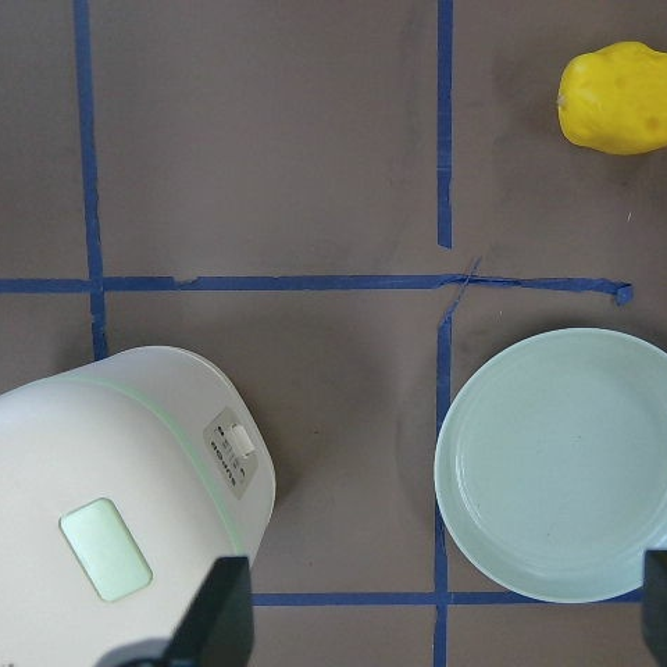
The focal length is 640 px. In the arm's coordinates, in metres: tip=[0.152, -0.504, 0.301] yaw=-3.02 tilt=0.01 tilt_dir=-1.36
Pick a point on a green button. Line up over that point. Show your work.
Green button: pixel (100, 538)
Going straight down, the gripper lands at: (414, 381)
Error right in the picture ≈ -0.143 m
Error up in the picture ≈ -0.039 m
Picture right, in the arm's axes = (cos(yaw), sin(yaw)) = (cos(-3.02), sin(-3.02)) = (-0.993, -0.121)
Picture up, in the arm's axes = (-sin(yaw), cos(yaw)) = (0.121, -0.993)
Move = error right × picture right + error up × picture up = -0.143 × (-0.993, -0.121) + (-0.039) × (0.121, -0.993) = (0.137, 0.056) m
Target = tip + move = (0.152, -0.504) + (0.137, 0.056) = (0.289, -0.448) m
Length of the move = √(0.137² + 0.056²) = 0.148 m
Lined up already (within 0.02 m)? 0.148 ≥ 0.02, so no
